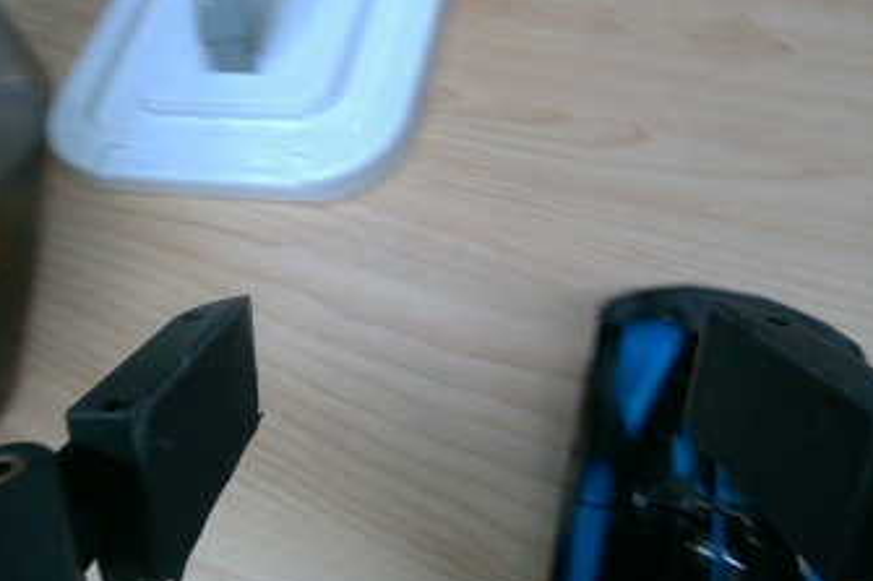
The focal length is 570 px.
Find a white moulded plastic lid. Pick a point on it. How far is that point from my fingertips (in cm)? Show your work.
Where the fingertips would meet: at (460, 337), depth ≈ 11.2 cm
White moulded plastic lid: at (277, 123), depth ≈ 24.1 cm
Forward = object depth - fingertip depth = 24.1 - 11.2 = 12.9 cm
Right of the fingertips ≈ -6.8 cm
Down from the fingertips ≈ -8.3 cm
Distance = √(forward² + right² + down²) = √(12.9² + (-6.8)² + (-8.3)²) = 16.8 cm
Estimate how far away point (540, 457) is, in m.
0.176
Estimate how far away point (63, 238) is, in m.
0.238
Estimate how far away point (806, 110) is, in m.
0.222
